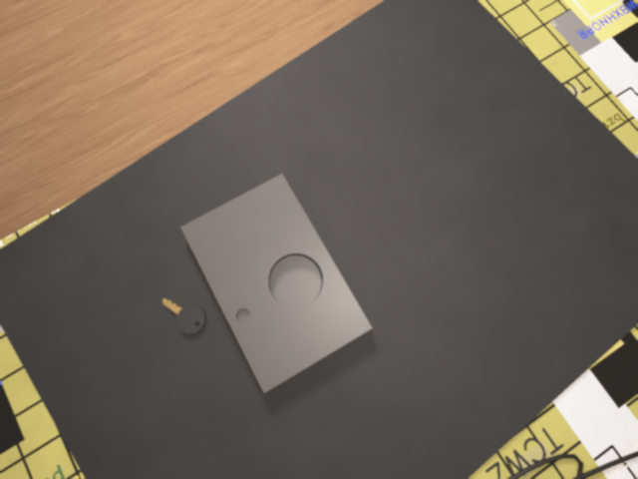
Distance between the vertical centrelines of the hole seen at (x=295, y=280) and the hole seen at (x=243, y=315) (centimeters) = 5.6
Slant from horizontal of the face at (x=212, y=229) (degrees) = 0
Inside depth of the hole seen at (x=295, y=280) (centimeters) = 0.9
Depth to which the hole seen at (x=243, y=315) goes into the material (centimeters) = 0.3
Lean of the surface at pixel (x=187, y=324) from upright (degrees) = 90
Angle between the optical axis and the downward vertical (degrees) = 12
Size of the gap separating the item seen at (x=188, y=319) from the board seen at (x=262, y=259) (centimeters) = 1.8
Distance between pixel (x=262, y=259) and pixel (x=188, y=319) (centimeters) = 8.8
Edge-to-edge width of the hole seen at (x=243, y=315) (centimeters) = 1.3
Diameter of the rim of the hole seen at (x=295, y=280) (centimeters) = 5.0
